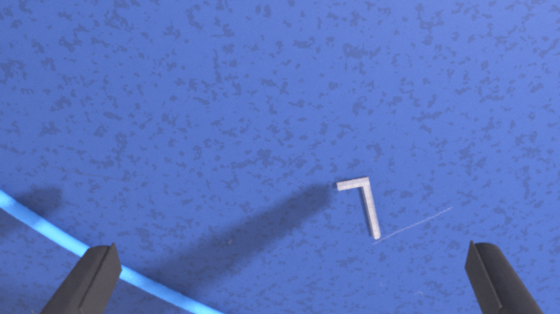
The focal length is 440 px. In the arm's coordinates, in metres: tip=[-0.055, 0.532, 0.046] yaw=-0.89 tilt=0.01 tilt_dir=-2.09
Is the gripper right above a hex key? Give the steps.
Hex key: pixel (367, 200)
Where the gripper would land: (295, 137)
Error right in the image ≈ 0.029 m
Error up in the image ≈ -0.030 m
Image right, in the arm's axes = (cos(yaw), sin(yaw)) = (cos(-0.89), sin(-0.89)) = (0.629, -0.777)
Image up, in the arm's axes = (-sin(yaw), cos(yaw)) = (0.777, 0.629)
Move = error right × image right + error up × image up = 0.029 × (0.629, -0.777) + (-0.030) × (0.777, 0.629) = (-0.005, -0.041) m
New position = tip + move = (-0.055, 0.532) + (-0.005, -0.041) = (-0.060, 0.491) m
Length of the move = √((-0.005)² + (-0.041)²) = 0.041 m
Lined up (within 0.02 m)? 0.041 ≥ 0.02, so no
